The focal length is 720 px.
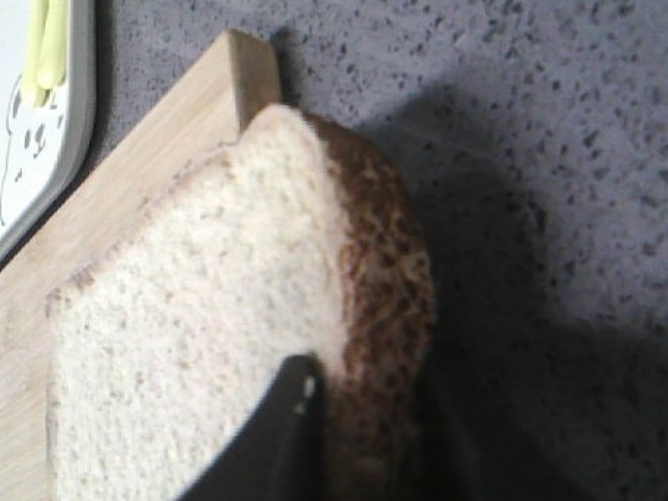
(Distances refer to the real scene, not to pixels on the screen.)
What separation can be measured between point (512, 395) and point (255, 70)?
0.117 meters

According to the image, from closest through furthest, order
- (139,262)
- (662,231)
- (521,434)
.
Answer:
(521,434), (662,231), (139,262)

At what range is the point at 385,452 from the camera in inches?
3.77

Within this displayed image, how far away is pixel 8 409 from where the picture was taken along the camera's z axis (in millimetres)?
294

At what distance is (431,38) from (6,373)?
0.751ft

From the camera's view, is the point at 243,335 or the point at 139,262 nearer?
the point at 243,335

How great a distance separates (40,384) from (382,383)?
0.211 meters

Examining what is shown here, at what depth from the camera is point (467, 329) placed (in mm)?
145

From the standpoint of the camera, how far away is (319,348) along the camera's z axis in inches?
4.31

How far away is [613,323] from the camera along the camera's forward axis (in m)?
0.122

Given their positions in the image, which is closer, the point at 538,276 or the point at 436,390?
the point at 436,390

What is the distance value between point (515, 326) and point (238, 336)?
52 mm

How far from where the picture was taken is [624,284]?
12.1 cm

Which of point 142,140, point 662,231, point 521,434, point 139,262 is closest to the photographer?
point 521,434

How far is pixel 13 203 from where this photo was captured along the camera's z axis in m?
0.383

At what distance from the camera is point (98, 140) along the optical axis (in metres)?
0.315

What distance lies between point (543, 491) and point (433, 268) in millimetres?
83

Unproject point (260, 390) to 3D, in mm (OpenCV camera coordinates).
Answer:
(-13, 24, 126)

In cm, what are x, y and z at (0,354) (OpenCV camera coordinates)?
(-13.8, 4.3, 31.1)

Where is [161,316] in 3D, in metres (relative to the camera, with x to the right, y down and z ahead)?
(-0.037, 0.014, 0.158)

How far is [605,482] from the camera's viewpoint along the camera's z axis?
12.0 cm

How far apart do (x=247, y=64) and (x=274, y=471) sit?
143 mm
